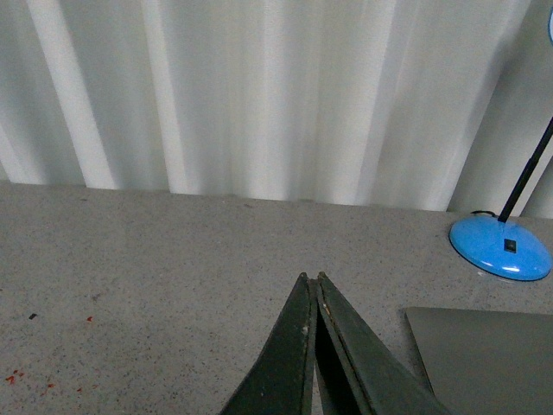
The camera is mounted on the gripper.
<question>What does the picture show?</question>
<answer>A dark gripper points over a speckled grey surface with a blue lamp base and a flat grey panel on the right, in front of a pale curtain.</answer>
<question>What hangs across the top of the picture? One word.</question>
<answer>Curtain</answer>
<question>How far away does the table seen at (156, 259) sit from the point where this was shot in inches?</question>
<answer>about 18in</answer>
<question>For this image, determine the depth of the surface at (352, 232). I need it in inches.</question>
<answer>about 21in</answer>
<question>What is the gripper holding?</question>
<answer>Nothing</answer>
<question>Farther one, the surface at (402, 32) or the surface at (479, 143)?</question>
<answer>the surface at (479, 143)</answer>
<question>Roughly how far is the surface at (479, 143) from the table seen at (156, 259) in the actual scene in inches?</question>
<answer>about 22in</answer>
